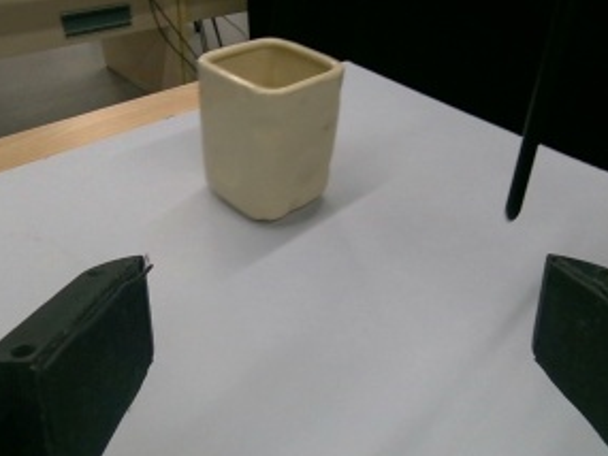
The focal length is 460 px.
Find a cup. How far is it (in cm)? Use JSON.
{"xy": [246, 154], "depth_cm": 31.3}
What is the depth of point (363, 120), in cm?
49.8
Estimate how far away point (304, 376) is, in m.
0.260
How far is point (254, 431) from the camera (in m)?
0.234
